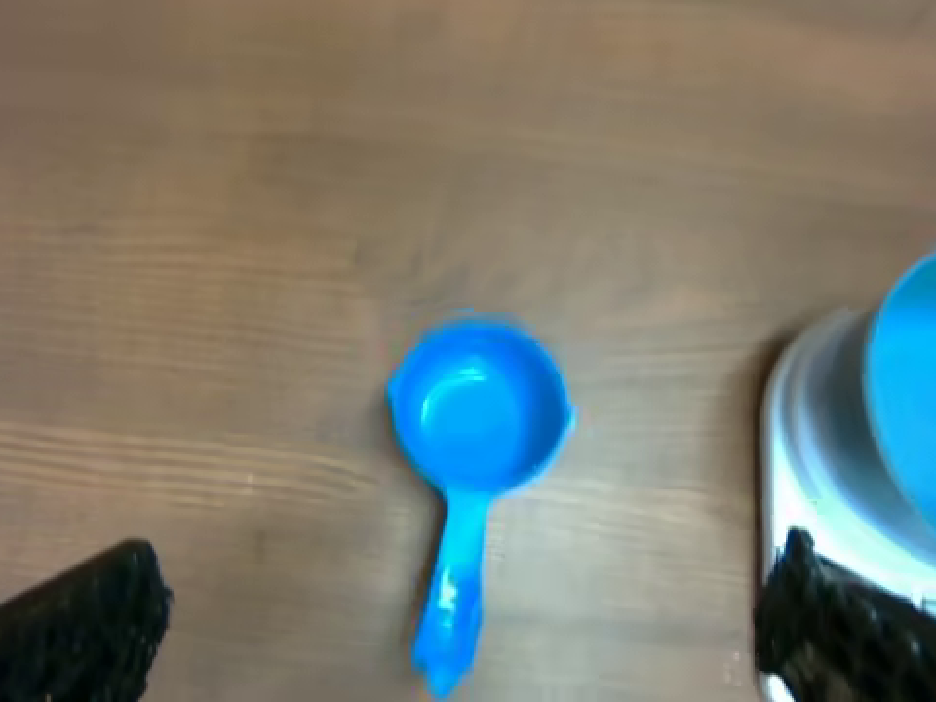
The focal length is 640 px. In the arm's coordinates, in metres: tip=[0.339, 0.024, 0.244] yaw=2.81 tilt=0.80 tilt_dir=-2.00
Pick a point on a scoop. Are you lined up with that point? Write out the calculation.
Scoop: pixel (478, 422)
Where the gripper would land if lowered straight down: (422, 574)
Offset right in the image ~ 0.028 m
Offset up in the image ~ 0.082 m
Image right, in the arm's axes = (cos(yaw), sin(yaw)) = (cos(2.81), sin(2.81)) = (-0.946, 0.326)
Image up, in the arm's axes = (-sin(yaw), cos(yaw)) = (-0.326, -0.946)
Move = offset right * image right + offset up * image up = 0.028 * (-0.946, 0.326) + 0.082 * (-0.326, -0.946) = (-0.053, -0.068) m
Target = tip + move = (0.339, 0.024) + (-0.053, -0.068) = (0.286, -0.044) m
Length of the move = sqrt((-0.053)**2 + (-0.068)**2) = 0.086 m
Lined up (within 0.02 m)? 0.086 >= 0.02, so no
